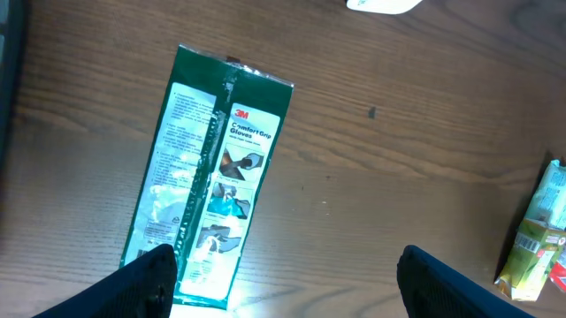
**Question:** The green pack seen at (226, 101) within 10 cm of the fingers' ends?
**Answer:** Nope.

